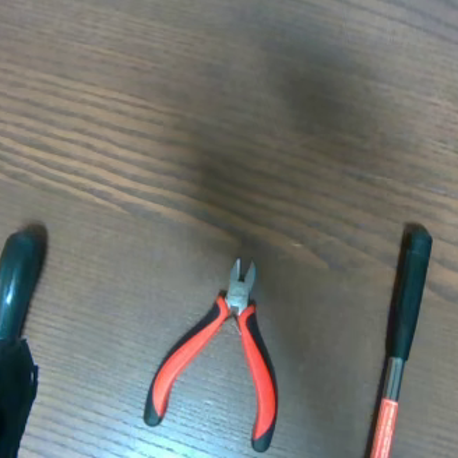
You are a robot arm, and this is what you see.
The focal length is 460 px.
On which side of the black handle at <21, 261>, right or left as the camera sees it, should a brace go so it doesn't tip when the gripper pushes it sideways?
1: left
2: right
1
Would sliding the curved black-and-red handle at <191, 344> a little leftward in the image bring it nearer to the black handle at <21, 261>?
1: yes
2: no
1
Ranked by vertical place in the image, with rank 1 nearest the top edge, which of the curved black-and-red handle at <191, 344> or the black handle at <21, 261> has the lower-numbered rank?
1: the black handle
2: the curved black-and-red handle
1
